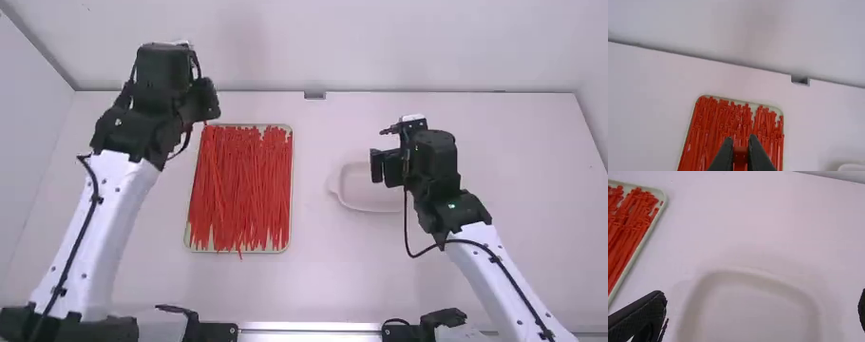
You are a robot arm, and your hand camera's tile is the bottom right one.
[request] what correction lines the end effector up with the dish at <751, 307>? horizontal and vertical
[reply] Left by 18 millimetres and down by 171 millimetres.
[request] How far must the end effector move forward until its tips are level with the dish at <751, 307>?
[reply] ~152 millimetres.
